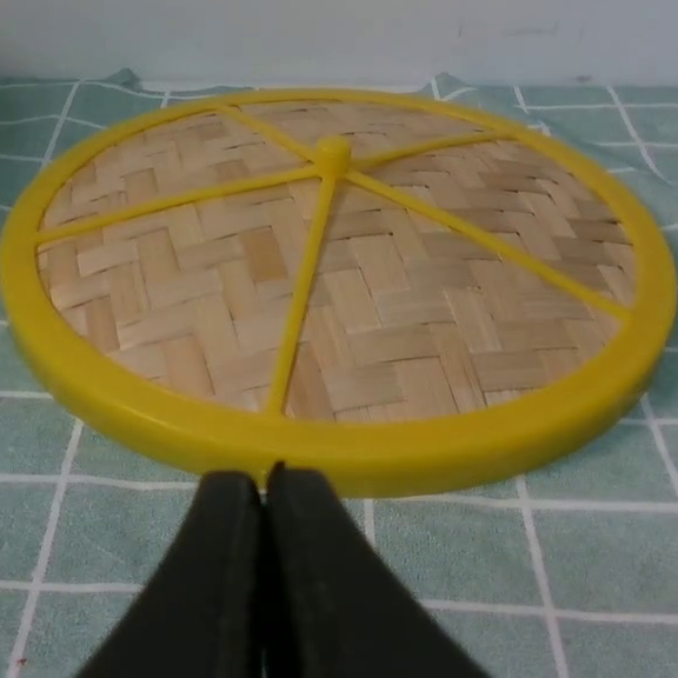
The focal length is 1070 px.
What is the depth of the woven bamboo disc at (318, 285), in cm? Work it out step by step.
True size ≈ 24.4 cm
Endpoints: (2, 244), (666, 332)
Apparent size = √((666 - 2)² + (332 - 244)²) = 670 px
Depth = focal length × true size / apparent size = 1070 × 24.4 / 670 = 39.0 cm
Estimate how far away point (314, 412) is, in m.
0.330
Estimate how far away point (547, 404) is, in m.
0.333
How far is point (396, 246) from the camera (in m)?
0.394
